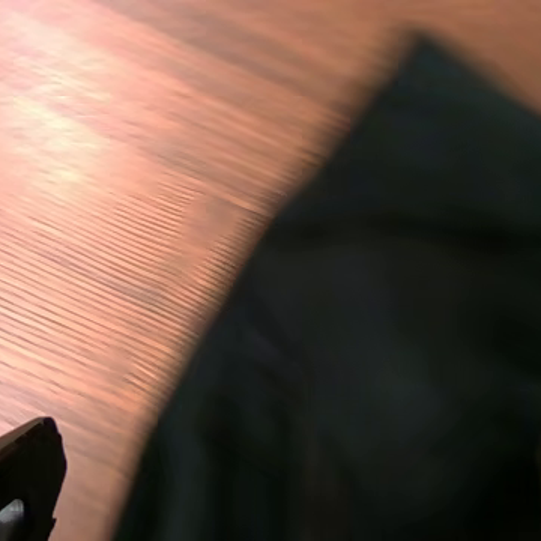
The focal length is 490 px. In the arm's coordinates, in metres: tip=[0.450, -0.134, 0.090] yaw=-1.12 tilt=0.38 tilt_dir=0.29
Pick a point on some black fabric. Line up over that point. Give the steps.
Black fabric: pixel (493, 284)
Where the gripper would land: (284, 335)
Offset right in the picture ≈ 0.083 m
Offset up in the picture ≈ 0.021 m
Picture right, in the arm's axes = (cos(yaw), sin(yaw)) = (cos(-1.12), sin(-1.12)) = (0.436, -0.900)
Picture up, in the arm's axes = (-sin(yaw), cos(yaw)) = (0.900, 0.436)
Move = offset right × picture right + offset up × picture up = 0.083 × (0.436, -0.900) + 0.021 × (0.900, 0.436) = (0.055, -0.066) m
Target = tip + move = (0.450, -0.134) + (0.055, -0.066) = (0.505, -0.200) m
Length of the move = √(0.055² + (-0.066)²) = 0.086 m
Lined up before the move (within 0.02 m)? 0.086 ≥ 0.02, so no
